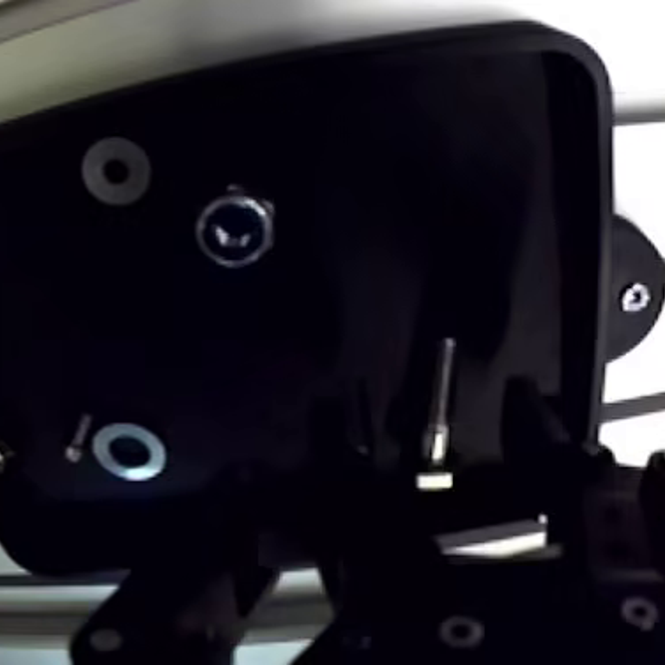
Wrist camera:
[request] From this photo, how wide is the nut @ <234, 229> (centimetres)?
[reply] Approx. 1.8 centimetres
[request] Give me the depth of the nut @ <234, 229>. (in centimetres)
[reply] Approx. 15.9 centimetres
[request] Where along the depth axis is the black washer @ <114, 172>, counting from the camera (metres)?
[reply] Approx. 0.157 metres
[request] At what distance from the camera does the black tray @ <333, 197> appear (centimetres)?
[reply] Approx. 16.0 centimetres
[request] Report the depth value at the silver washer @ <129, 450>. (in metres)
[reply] Approx. 0.201 metres
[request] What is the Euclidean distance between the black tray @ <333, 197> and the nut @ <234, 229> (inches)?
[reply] Approx. 1.0 inches
